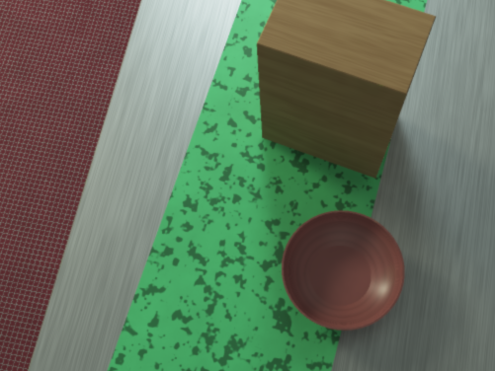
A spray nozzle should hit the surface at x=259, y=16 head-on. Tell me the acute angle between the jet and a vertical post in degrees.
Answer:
0°
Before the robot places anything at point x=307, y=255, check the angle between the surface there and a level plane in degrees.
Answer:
30°
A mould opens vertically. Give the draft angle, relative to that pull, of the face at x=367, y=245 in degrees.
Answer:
59°
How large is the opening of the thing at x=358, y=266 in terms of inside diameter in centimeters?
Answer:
11.5 centimeters
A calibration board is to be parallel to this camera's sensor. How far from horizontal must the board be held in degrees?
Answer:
21°
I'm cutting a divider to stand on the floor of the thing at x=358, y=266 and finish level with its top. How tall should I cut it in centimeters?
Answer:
2.7 centimeters
